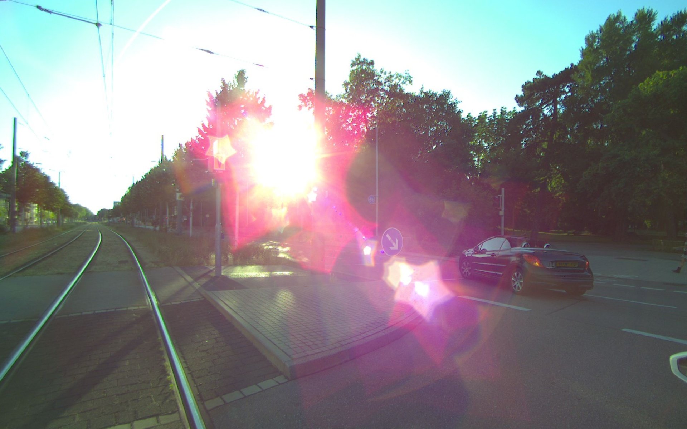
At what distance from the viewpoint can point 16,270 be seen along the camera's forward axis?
988cm

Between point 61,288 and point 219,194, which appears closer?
point 61,288

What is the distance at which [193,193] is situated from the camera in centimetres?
2364

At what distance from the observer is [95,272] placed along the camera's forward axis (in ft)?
31.4

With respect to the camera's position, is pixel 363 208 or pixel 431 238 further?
pixel 363 208

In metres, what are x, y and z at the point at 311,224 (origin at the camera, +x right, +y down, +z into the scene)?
(-1.08, 0.23, 10.92)

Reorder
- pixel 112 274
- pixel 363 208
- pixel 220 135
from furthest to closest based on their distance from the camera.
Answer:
pixel 363 208 > pixel 220 135 > pixel 112 274

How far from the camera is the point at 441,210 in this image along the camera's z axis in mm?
21743

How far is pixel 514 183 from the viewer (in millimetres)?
36064

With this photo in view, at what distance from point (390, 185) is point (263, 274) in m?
18.1

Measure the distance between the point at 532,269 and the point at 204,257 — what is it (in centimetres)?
1131

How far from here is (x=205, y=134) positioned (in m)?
14.7

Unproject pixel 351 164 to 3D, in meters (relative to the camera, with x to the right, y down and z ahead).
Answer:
(0.46, -3.99, 27.80)

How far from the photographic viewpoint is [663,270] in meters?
13.5

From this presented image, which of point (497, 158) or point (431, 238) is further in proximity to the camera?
point (497, 158)

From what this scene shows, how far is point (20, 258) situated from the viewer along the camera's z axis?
42.5 ft

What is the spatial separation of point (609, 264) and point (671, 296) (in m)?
7.53

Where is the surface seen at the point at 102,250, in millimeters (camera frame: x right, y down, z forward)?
(-11202, 1490, 16227)

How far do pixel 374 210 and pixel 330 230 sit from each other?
5415 millimetres

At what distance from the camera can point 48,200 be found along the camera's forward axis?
4268cm

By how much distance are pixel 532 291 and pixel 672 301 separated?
3075mm

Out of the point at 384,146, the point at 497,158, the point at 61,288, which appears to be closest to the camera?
the point at 61,288

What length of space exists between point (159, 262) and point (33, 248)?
10.4 m
